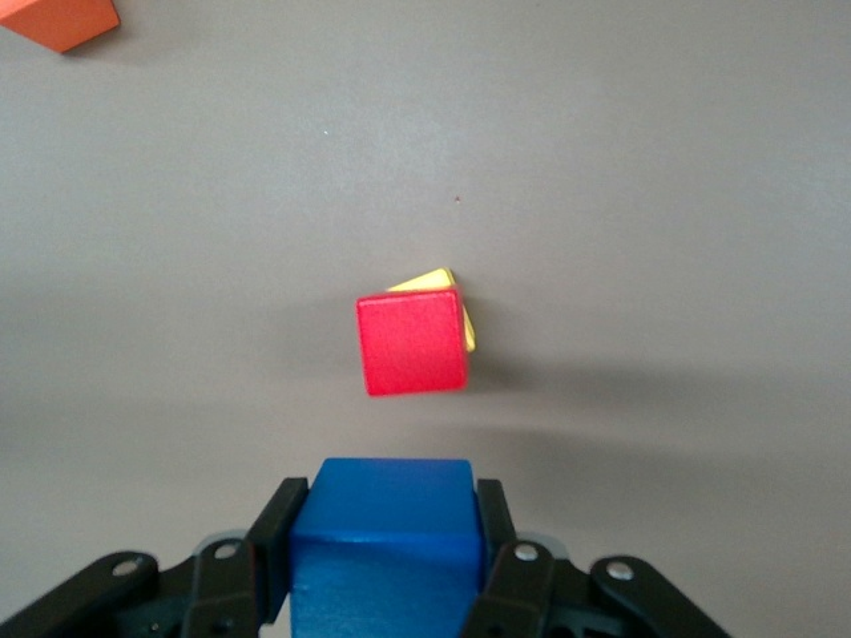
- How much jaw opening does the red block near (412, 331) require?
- 1.9 inches
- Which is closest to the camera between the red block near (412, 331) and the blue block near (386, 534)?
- The blue block
